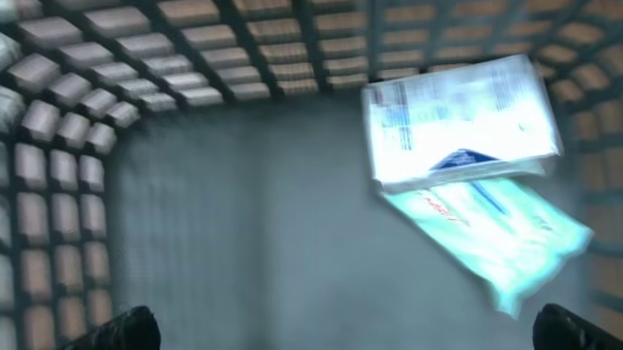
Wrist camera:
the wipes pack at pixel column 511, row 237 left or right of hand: Right
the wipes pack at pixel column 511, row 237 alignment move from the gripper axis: Right: 116 millimetres and down: 67 millimetres
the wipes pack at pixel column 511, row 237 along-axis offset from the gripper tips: 149 millimetres
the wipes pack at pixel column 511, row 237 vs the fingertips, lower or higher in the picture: Higher
